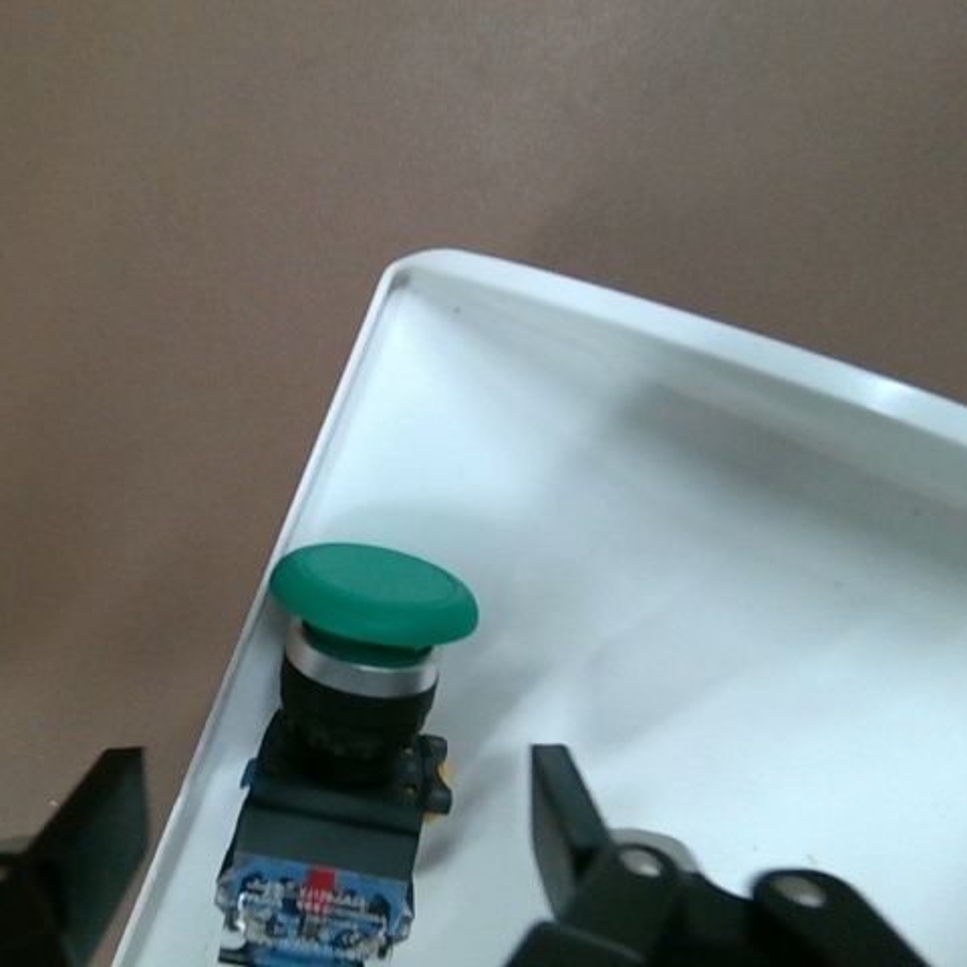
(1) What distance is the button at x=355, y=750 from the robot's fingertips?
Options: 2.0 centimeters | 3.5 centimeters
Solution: 3.5 centimeters
